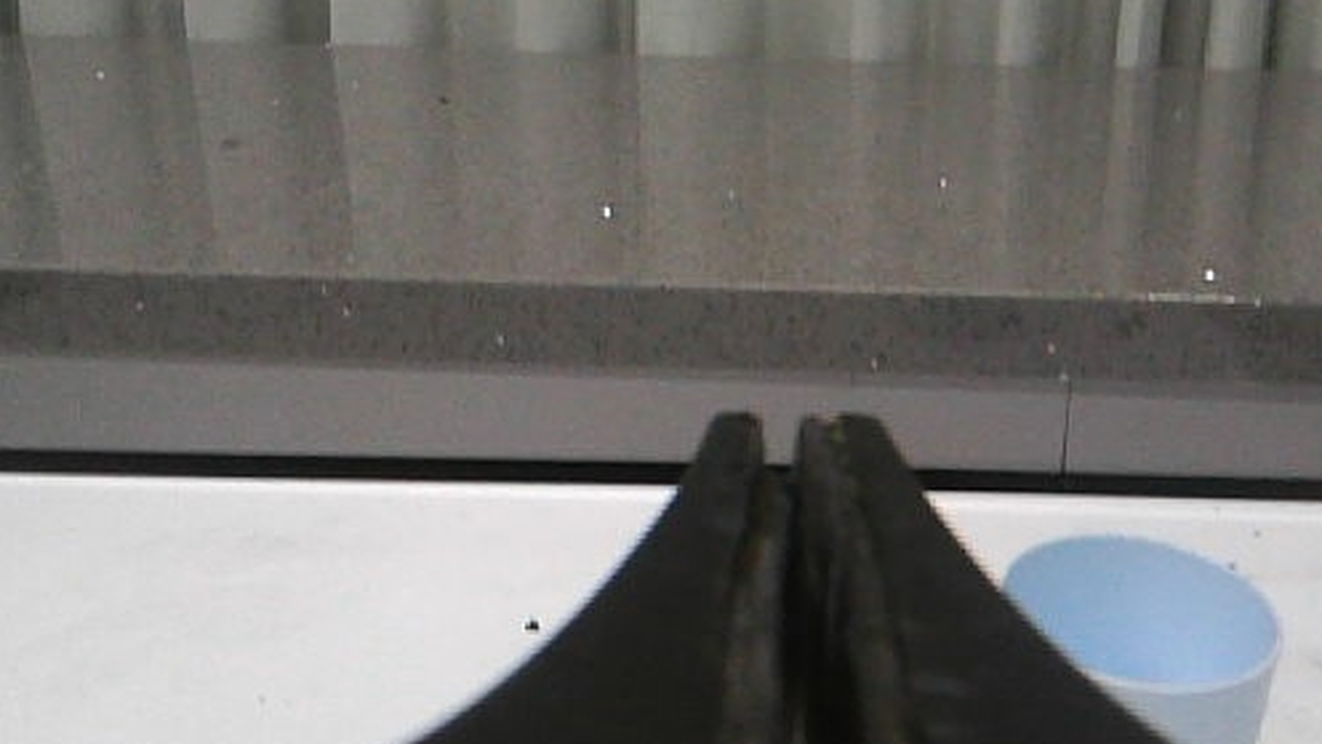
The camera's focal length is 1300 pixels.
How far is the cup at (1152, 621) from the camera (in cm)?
36.9
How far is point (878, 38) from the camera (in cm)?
116.6
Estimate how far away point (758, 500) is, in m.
0.111
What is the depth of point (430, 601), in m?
0.504
